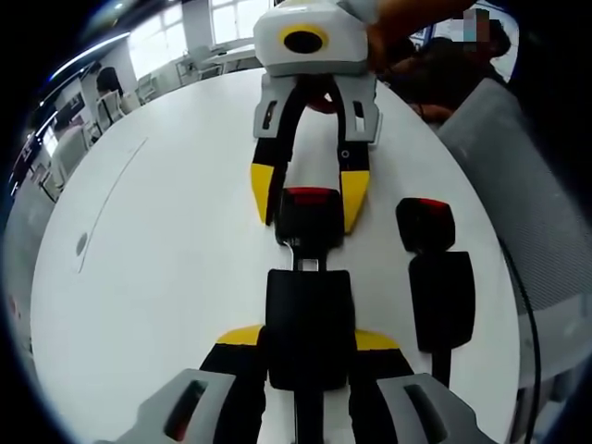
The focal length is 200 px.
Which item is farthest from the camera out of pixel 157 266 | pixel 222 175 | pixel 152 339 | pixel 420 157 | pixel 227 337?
pixel 420 157

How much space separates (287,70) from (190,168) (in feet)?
0.56

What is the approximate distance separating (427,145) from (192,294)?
1.168 ft

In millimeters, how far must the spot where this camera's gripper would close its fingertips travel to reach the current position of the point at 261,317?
38

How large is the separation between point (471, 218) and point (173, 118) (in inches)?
22.48

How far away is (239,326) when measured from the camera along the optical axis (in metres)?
0.13

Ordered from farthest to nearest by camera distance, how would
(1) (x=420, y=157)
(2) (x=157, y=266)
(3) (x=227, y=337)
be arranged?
(1) (x=420, y=157)
(2) (x=157, y=266)
(3) (x=227, y=337)

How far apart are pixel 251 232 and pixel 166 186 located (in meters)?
0.15

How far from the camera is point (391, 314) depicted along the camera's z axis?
0.425 feet

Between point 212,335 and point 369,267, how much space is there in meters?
0.13

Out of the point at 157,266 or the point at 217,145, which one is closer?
the point at 157,266

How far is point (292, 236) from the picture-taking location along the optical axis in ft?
0.46

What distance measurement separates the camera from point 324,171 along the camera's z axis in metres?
0.20

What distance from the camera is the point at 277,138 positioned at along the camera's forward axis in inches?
5.37

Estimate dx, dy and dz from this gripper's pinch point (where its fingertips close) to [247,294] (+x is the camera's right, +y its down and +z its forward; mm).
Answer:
(-47, -15, 22)

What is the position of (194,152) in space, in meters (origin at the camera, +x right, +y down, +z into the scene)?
(-0.158, -0.120, 0.226)

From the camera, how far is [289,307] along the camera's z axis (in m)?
0.10

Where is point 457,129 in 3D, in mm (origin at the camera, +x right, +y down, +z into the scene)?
(257, -183, 219)

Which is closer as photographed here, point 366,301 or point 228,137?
point 366,301

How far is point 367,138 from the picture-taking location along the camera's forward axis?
0.410 ft

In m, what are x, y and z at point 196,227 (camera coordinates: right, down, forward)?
(-0.105, -0.009, 0.166)

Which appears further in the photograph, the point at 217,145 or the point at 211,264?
the point at 217,145

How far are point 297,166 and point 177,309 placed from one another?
7.20 inches

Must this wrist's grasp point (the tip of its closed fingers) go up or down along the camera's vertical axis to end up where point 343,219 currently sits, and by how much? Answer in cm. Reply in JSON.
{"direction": "up", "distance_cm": 7.1}

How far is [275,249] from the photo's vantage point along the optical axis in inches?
6.15

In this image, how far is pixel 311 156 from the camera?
0.692ft

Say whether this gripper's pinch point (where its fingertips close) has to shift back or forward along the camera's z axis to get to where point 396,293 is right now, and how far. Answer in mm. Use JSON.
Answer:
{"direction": "forward", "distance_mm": 22}
